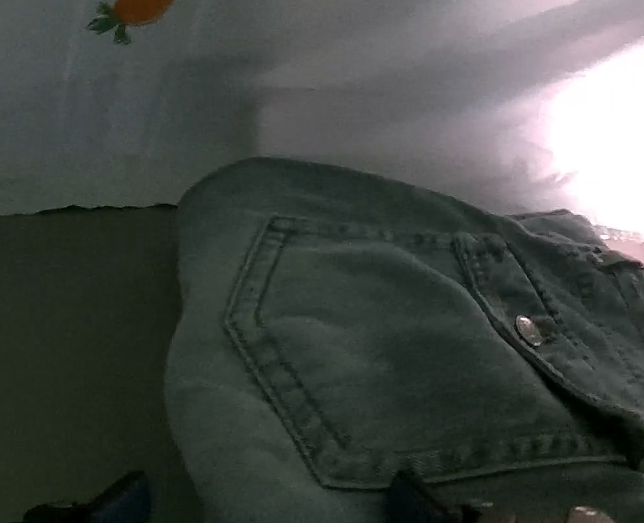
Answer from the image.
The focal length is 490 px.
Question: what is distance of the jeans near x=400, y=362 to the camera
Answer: 0.170 meters or so.

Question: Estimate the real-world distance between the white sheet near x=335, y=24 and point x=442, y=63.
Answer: I get 0.087 meters.

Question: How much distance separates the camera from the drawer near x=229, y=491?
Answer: No drawer in view, so I can't say.

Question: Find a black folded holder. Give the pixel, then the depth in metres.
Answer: This photo doesn't show any black folded holder.

